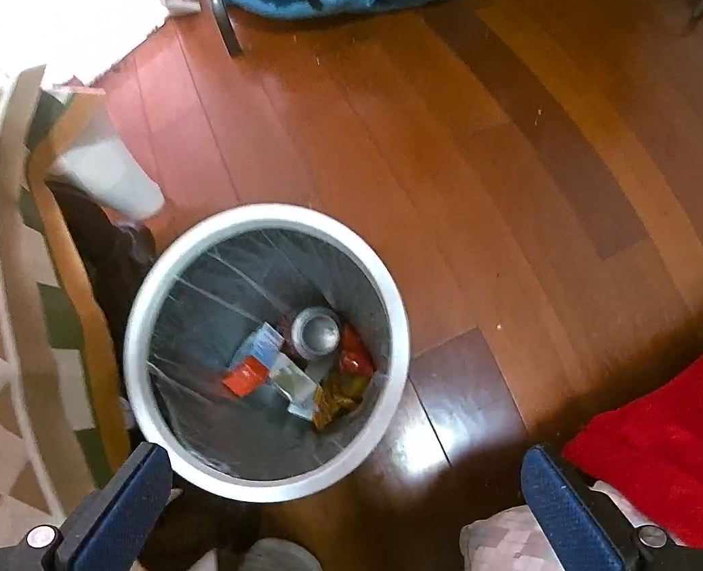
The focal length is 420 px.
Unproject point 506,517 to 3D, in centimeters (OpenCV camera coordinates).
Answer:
(14.5, 21.0, 32.2)

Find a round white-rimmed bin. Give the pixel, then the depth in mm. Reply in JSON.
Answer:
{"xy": [390, 287], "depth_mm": 335}

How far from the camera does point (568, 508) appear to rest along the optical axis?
7.4cm

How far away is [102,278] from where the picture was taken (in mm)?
607

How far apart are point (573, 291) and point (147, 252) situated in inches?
28.47

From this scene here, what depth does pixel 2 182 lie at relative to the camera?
0.310m

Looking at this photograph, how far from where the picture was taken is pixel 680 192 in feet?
2.016

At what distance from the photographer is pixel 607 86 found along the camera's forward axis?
0.689 meters

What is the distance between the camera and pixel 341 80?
743mm

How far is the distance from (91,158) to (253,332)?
36.5 cm

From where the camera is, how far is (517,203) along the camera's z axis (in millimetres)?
642

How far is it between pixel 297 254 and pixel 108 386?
0.240 meters

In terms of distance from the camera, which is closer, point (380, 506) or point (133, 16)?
point (380, 506)

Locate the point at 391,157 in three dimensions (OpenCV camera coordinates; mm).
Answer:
(67, -217, 686)

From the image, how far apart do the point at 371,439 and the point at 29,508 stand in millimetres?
264

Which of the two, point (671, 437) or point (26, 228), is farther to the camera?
point (26, 228)

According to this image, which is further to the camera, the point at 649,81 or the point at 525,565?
the point at 649,81

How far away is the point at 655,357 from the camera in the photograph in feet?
1.804

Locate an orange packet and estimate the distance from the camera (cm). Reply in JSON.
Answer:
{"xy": [246, 376], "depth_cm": 47.8}
